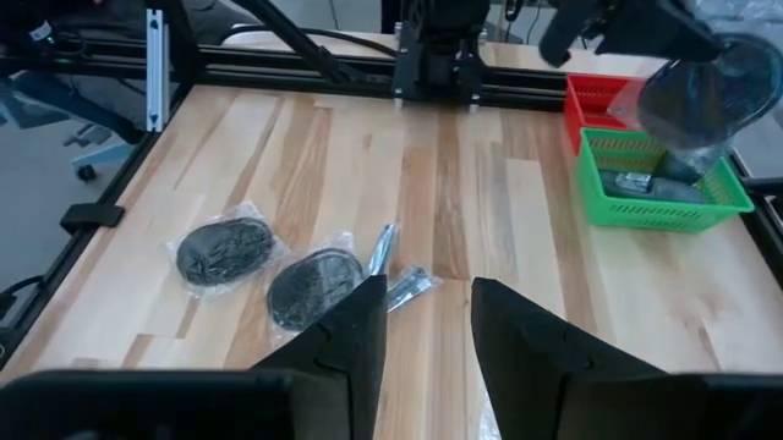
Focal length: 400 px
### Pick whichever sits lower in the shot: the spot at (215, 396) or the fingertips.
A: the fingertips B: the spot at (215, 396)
B

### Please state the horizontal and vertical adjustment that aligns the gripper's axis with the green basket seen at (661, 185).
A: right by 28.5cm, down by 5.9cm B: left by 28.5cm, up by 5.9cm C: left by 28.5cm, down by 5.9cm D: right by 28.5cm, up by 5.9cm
A

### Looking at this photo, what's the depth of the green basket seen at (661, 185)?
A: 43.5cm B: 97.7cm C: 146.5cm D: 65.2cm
A

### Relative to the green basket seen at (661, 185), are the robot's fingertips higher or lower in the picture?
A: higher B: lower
B

